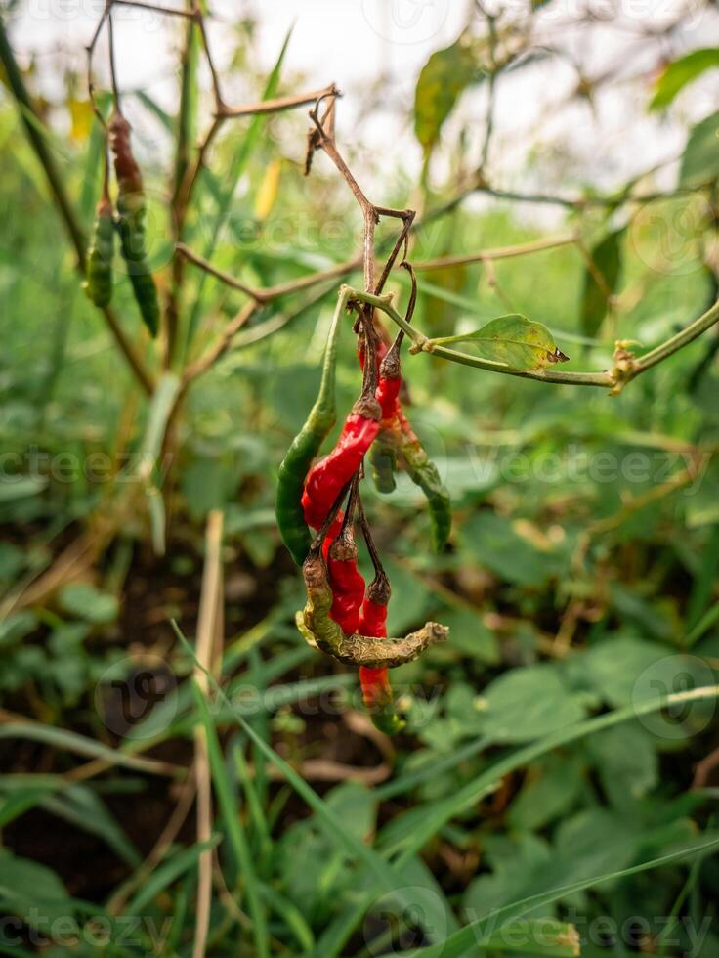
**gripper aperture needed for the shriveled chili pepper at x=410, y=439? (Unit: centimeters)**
0.7

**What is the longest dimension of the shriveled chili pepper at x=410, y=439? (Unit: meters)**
0.063

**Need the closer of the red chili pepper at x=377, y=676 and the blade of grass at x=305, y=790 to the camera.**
red chili pepper

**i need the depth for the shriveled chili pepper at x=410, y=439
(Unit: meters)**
0.205

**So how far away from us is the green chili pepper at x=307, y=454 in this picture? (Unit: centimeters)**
18.4

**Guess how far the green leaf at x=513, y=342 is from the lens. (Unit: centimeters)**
19.9

